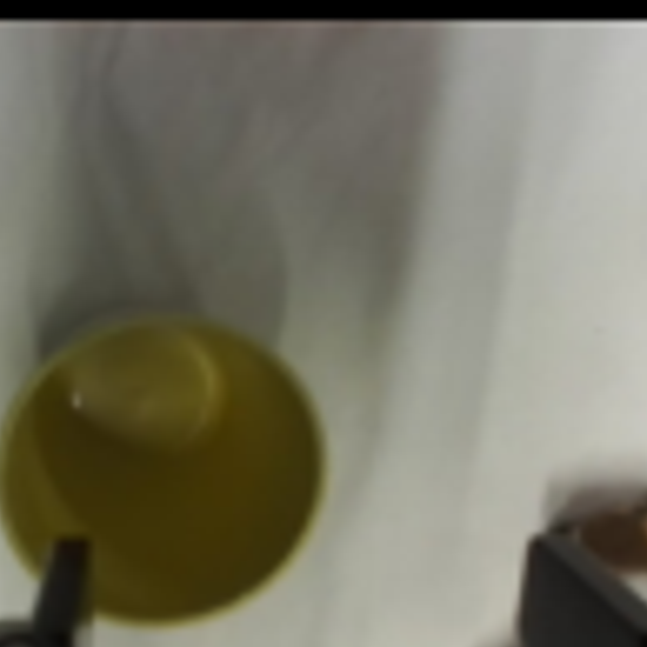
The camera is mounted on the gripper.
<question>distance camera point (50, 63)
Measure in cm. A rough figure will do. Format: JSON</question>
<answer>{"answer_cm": 24}</answer>
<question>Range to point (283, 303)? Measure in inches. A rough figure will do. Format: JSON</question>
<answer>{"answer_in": 11}</answer>
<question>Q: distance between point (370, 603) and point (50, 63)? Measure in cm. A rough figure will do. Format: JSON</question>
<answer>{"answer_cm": 21}</answer>
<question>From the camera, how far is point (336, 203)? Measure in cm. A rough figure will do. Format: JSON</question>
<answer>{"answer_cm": 27}</answer>
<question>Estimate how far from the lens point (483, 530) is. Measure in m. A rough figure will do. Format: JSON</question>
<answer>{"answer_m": 0.30}</answer>
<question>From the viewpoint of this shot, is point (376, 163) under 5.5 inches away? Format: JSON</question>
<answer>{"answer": false}</answer>
